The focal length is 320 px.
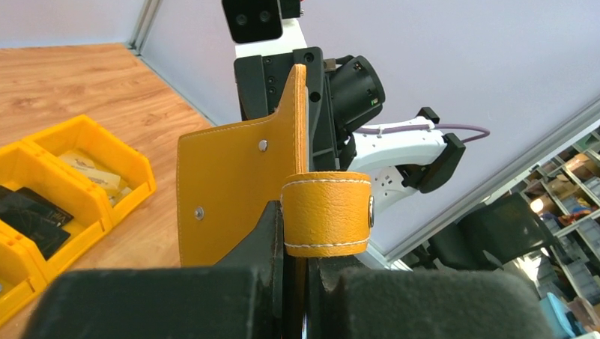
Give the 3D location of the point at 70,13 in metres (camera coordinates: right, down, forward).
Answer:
(-0.536, -0.366, 0.746)

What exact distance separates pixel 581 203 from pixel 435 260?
349.9cm

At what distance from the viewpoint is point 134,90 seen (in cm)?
82.5

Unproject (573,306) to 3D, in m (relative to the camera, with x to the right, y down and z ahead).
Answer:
(3.060, 1.534, 3.581)

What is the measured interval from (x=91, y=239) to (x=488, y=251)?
2559 mm

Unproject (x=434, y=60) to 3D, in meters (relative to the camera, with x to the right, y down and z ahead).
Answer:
(0.315, -0.255, 0.756)

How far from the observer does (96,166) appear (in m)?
0.60

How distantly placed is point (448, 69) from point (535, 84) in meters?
0.18

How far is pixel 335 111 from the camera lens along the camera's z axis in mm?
321

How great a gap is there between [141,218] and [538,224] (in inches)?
104.77

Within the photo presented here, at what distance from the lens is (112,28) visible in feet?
2.89

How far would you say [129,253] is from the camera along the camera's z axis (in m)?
0.54

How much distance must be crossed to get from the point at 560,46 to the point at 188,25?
91.8cm

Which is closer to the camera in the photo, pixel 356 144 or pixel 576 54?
pixel 356 144

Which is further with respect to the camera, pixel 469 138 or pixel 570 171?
pixel 570 171

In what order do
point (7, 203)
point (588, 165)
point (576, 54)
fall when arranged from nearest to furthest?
1. point (7, 203)
2. point (576, 54)
3. point (588, 165)

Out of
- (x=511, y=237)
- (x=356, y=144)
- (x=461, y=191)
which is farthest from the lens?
(x=511, y=237)

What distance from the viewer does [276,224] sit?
114mm

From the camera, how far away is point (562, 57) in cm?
66.8

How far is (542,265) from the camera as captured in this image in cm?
423.9

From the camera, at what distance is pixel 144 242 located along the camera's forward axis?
1.868 ft

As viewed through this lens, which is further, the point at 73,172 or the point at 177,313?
the point at 73,172

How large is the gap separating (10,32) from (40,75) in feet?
0.33
